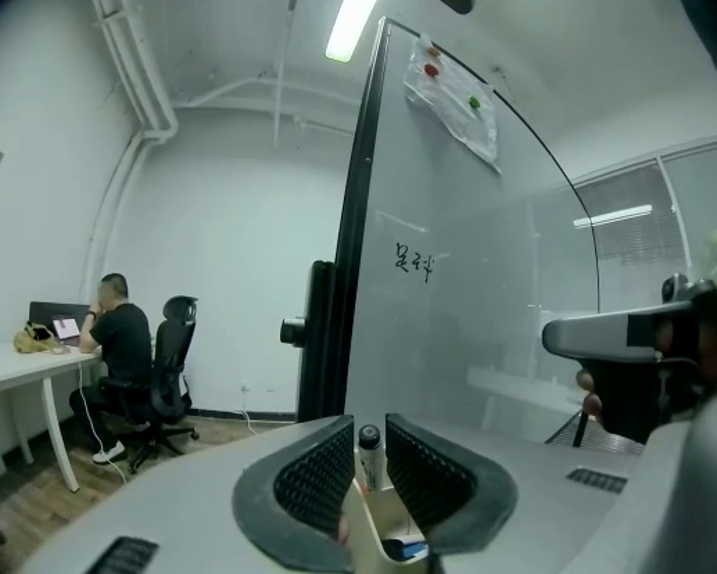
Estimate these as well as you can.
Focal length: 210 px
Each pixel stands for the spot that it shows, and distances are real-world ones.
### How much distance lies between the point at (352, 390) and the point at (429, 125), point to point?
As the crow flies, the point at (352, 390) to the point at (429, 125) is 32.9 cm.

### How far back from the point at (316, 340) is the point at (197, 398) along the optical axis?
The depth of the point at (197, 398) exceeds that of the point at (316, 340) by 129.9 cm.

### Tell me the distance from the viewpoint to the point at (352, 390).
The camera sees the point at (352, 390) at a depth of 16.6 cm.

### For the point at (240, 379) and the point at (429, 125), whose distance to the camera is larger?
From the camera's viewpoint, the farther of the point at (240, 379) and the point at (429, 125) is the point at (240, 379).

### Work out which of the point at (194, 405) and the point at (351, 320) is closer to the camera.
Of the two, the point at (194, 405) and the point at (351, 320), the one nearest the camera is the point at (351, 320).

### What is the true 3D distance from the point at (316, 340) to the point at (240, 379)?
A string stretched from the point at (316, 340) to the point at (240, 379) would measure 196.2 cm.

